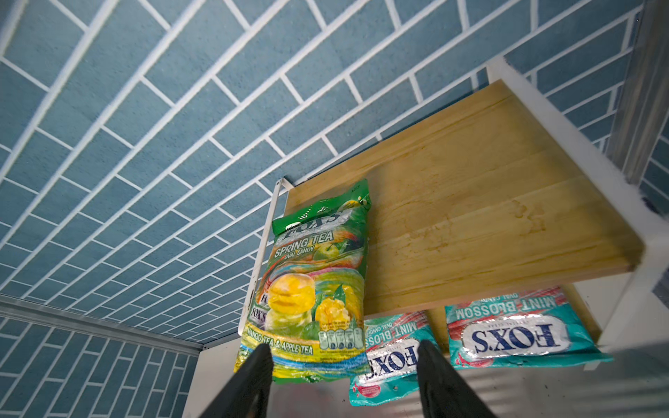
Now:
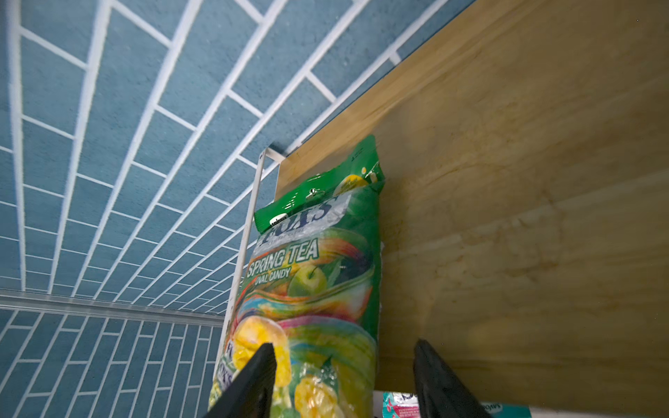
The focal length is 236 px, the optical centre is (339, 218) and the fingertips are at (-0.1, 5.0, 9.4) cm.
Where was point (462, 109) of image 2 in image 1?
[413, 173]
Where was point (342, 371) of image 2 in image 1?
[348, 290]
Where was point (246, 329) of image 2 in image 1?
[280, 283]
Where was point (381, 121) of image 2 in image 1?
[368, 172]
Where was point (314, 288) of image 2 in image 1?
[330, 255]
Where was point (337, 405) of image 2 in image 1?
[344, 308]
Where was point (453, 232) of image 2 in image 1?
[406, 232]
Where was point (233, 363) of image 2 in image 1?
[268, 305]
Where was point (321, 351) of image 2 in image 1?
[336, 283]
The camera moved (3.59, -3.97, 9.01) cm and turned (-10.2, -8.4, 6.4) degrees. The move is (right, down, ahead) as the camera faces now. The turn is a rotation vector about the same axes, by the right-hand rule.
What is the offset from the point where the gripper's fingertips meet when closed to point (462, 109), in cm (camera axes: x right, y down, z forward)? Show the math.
Match in image 1: (413, 173)
Lens distortion: small
Without the rotation = (413, 173) rotated by (10.2, 8.4, -6.4) degrees = (450, 112)
Shift in x = 450 - 462 = -12 px
Pixels from centre = 450 - 339 = 111 px
Depth = (focal length × move right - pixels from centre × move ahead) / shift = (236 × 3.59 - 111 × 9.01) / (-12) = (847.24 - 1000.11) / (-12) = -152.87 / (-12) = 12.7 cm
Right of the camera ≈ 6.5 cm
Down from the camera ≈ -5.5 cm
Offset = (right, down, depth) - fingertips = (6.5, -5.5, 12.7) - (-0.1, 5.0, 9.4) = (6.6, -10.5, 3.3) cm
Between the fingers? no
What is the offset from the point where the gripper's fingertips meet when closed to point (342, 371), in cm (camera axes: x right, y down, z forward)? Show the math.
Match in image 1: (348, 290)
Lens distortion: small
Without the rotation = (348, 290) rotated by (10.2, 8.4, -6.4) degrees = (388, 244)
Shift in y = 244 - 371 = -127 px
Pixels from centre = 244 - 218 = 26 px
Depth = (focal length × move down - pixels from centre × move ahead) / shift = (236 × (-3.97) - 26 × 9.01) / (-127) = (-936.92 - 234.26) / (-127) = -1171.18 / (-127) = 9.2 cm
Right of the camera ≈ 0.1 cm
Down from the camera ≈ 5.6 cm
Offset = (right, down, depth) - fingertips = (0.1, 5.6, 9.2) - (-0.1, 5.0, 9.4) = (0.2, 0.6, -0.2) cm
Between the fingers? yes
